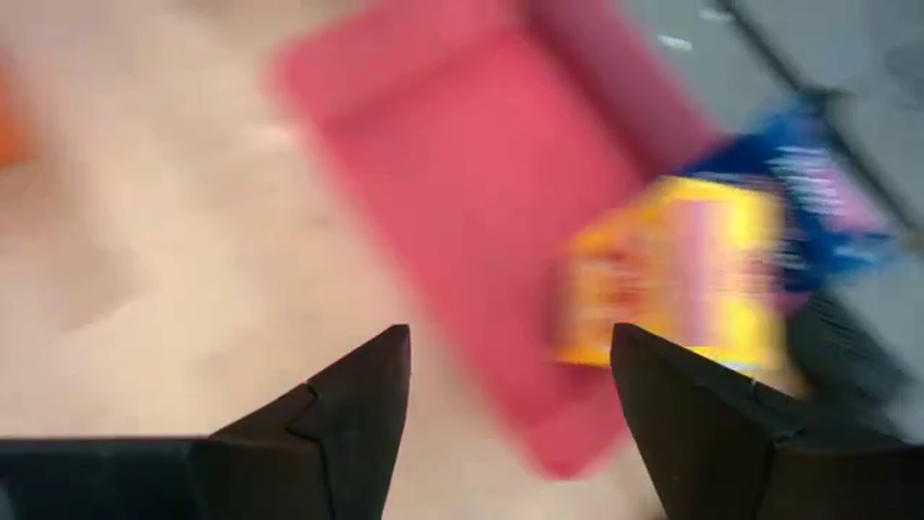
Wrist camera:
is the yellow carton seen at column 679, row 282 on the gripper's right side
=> yes
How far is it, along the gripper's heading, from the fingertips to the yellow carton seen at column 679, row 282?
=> Still 63 mm.
